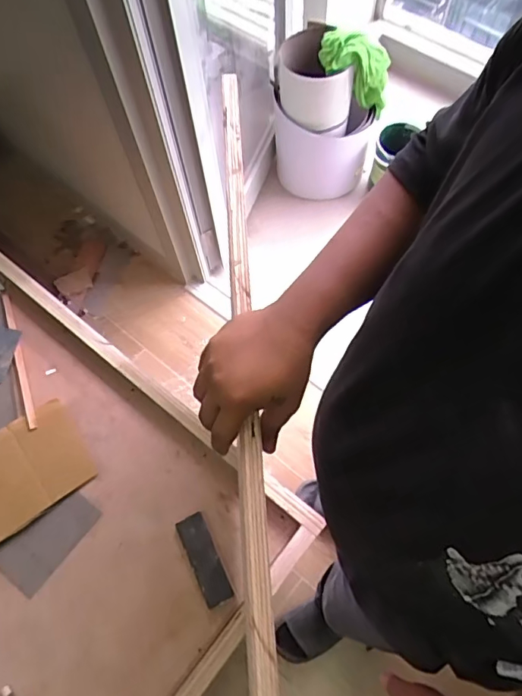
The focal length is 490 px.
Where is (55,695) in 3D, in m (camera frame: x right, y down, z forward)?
(-0.372, 0.630, 0.893)

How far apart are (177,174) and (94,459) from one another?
0.78 meters

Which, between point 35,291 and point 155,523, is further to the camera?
point 35,291

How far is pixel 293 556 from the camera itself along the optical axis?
0.92 metres

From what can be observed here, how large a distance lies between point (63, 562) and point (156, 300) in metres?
0.82

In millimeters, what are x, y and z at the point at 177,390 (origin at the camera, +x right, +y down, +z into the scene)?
(-248, 128, 1471)

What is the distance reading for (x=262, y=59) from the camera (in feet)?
4.73

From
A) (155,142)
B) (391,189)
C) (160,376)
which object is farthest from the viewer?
(160,376)

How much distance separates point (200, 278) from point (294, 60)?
0.68 m

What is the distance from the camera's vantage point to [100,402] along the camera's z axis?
42.94 inches

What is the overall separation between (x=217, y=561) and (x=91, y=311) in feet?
2.96

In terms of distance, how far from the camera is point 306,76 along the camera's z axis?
126.8 cm

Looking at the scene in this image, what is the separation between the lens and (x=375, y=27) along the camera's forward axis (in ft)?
5.75

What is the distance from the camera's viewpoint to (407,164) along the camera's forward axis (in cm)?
46.0

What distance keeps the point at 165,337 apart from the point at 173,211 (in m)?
0.39

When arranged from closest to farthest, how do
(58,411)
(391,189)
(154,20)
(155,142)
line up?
(391,189) → (154,20) → (58,411) → (155,142)

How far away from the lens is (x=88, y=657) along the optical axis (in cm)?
92.1

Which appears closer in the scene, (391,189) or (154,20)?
(391,189)

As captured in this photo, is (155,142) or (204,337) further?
(204,337)

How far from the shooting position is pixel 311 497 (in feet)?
4.26

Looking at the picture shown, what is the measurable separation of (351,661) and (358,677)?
0.119 feet

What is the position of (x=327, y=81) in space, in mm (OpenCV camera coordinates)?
(176, -707, 1306)

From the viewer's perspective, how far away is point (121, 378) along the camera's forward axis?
1.10m
